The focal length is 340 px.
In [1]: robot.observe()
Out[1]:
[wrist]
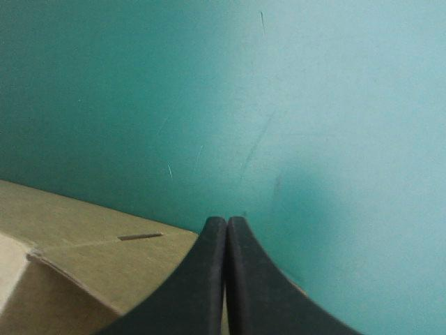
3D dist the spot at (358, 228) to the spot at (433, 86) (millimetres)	124
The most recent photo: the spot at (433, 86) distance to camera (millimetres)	267
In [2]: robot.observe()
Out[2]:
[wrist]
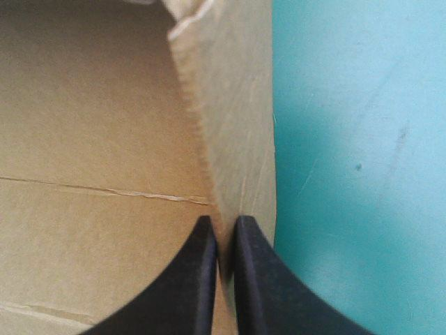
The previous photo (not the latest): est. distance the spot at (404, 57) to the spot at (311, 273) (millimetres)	186
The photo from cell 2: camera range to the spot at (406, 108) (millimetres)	248
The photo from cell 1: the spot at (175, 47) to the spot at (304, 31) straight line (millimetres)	114
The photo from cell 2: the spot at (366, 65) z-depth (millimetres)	263
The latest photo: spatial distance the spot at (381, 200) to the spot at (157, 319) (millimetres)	221
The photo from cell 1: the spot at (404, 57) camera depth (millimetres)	273
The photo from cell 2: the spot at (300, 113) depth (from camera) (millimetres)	276
